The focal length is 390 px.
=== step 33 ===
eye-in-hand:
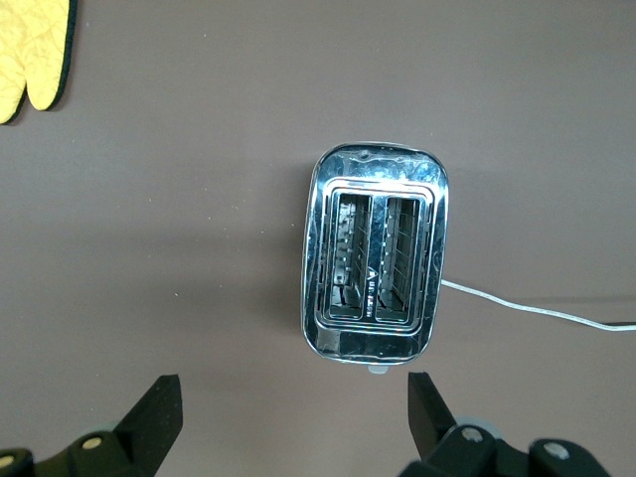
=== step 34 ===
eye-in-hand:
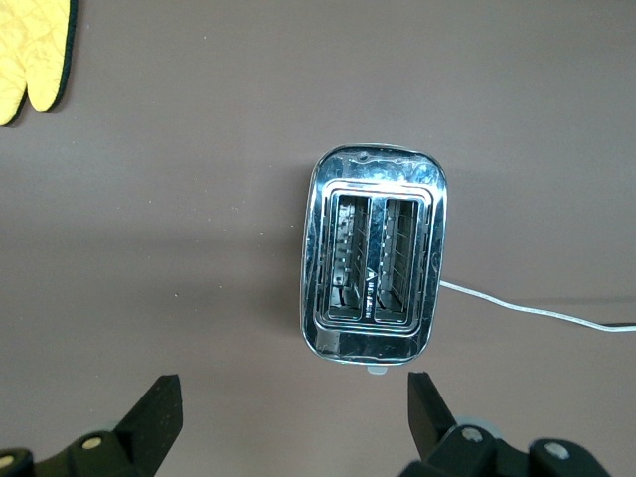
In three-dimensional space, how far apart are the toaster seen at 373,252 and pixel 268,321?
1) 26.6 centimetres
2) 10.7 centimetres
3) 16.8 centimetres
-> 1
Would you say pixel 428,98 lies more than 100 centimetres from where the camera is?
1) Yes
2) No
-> 2
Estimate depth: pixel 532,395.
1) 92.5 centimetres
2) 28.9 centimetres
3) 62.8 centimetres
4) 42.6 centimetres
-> 3
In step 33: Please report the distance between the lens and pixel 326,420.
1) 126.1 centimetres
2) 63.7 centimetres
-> 2
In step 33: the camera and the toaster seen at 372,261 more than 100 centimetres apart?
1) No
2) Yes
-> 1
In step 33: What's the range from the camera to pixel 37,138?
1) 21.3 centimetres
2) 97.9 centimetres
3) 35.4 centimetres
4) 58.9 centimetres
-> 4
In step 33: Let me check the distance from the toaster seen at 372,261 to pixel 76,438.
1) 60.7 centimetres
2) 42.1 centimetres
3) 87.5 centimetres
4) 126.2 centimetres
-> 1
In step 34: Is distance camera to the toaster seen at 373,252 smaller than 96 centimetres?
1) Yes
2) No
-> 1
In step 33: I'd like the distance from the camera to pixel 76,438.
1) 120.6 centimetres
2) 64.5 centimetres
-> 2
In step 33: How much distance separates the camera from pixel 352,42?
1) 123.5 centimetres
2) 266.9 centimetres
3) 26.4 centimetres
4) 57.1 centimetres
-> 4
